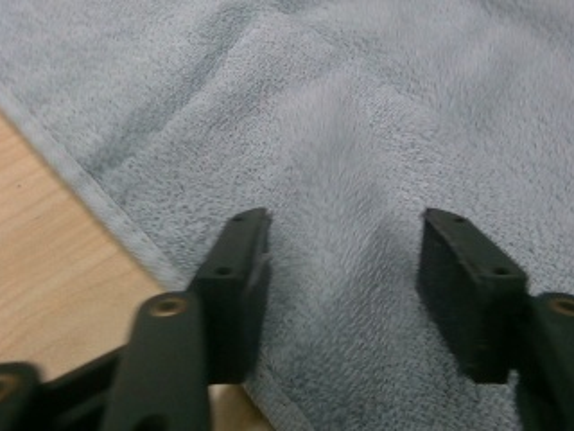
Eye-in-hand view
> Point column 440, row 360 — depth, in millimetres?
Roughly 89 mm.
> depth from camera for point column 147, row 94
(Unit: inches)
It's about 5.4 in away.
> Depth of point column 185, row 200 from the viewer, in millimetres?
I'd estimate 110 mm.
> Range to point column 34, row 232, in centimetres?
It's about 12.3 cm away.
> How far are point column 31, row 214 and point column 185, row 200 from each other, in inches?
They're about 2.1 in apart.
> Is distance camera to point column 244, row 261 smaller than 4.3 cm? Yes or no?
No.
